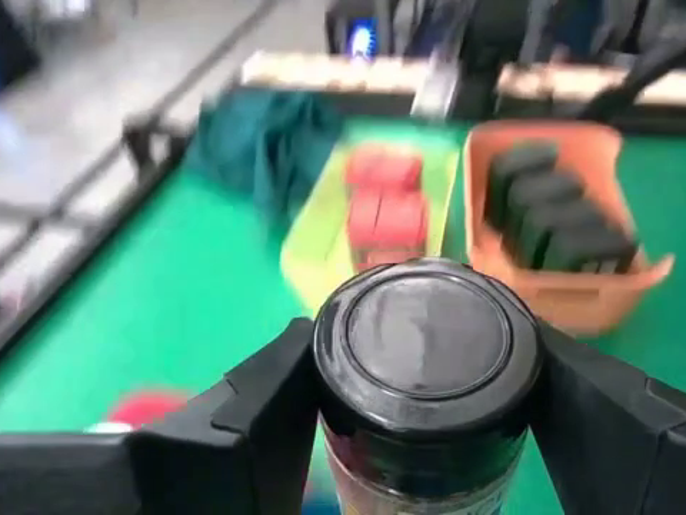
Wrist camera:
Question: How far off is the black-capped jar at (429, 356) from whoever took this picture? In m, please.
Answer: about 0.082 m

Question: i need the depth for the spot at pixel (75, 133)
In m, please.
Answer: about 2.496 m

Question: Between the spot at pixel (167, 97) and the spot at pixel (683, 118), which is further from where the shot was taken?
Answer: the spot at pixel (167, 97)

